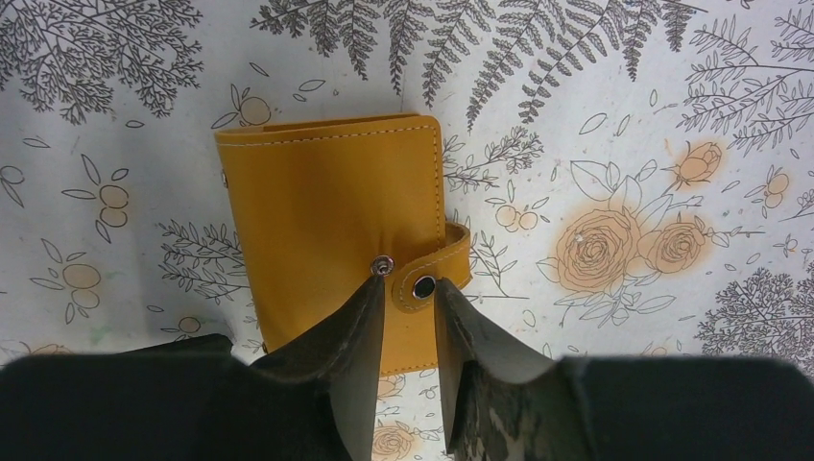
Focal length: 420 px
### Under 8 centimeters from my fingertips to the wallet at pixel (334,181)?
yes

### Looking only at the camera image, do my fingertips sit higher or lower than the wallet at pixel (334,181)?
lower

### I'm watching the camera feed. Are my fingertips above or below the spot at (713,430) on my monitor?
above

